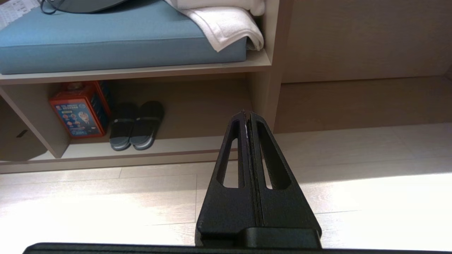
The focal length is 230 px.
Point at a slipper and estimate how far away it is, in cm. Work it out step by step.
Location: (151, 112)
Endpoints: (135, 121), (158, 129)
Apparent span = √((158 - 135)² + (129 - 121)²) = 24 px
Physical span ≈ 10.2 cm
Distance = focal length × physical span / apparent span = 230 × 10.2 / 24 = 97.8 cm
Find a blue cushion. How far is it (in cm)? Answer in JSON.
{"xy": [137, 35], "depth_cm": 62.5}
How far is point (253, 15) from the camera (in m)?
0.73
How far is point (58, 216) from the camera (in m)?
0.80
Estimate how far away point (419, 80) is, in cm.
131.0
